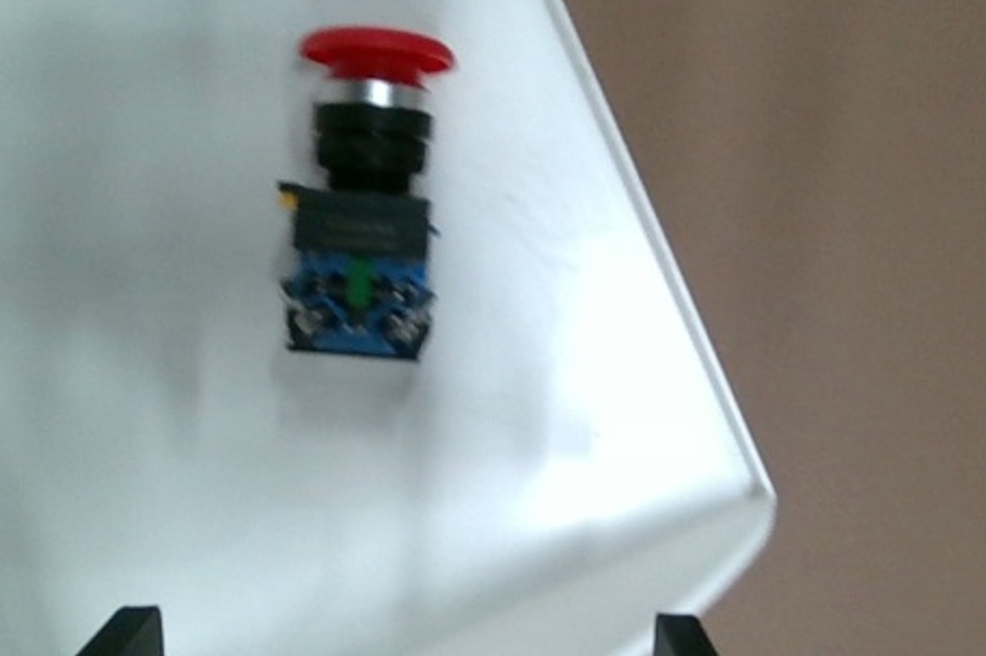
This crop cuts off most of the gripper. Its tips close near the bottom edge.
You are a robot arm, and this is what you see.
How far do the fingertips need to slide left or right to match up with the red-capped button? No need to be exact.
Left by 1cm

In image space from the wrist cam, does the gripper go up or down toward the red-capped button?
Up

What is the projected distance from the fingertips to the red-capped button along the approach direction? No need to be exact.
6cm

